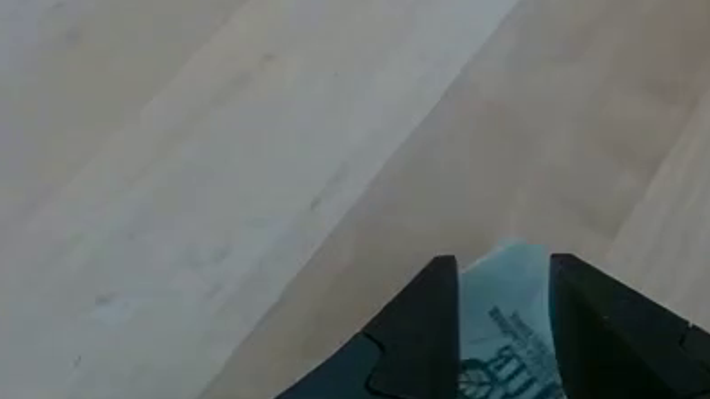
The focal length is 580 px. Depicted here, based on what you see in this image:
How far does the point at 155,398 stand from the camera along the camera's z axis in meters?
0.112

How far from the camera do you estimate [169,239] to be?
0.389 ft

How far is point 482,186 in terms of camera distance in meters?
0.120

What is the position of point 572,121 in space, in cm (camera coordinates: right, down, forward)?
(4.8, -1.7, 12.3)

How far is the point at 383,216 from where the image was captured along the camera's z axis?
0.119 m

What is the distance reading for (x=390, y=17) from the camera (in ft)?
0.427

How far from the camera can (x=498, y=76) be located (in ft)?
0.413

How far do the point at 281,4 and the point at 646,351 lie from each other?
104 millimetres

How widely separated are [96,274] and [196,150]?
2.9 cm

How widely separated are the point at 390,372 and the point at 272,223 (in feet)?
0.194

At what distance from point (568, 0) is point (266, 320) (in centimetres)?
9.8

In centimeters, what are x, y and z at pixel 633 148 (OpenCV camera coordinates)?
(6.1, -1.1, 12.1)

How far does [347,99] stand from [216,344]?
55 millimetres

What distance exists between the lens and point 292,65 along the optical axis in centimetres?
12.8

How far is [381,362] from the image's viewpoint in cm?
6.8

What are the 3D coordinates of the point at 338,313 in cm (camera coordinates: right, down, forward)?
(-0.3, 2.2, 11.4)

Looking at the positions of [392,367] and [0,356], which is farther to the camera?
[0,356]

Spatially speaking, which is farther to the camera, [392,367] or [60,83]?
[60,83]

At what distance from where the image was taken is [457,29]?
0.424 feet

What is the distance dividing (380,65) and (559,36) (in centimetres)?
4.3

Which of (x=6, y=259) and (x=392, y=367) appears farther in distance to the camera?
(x=6, y=259)
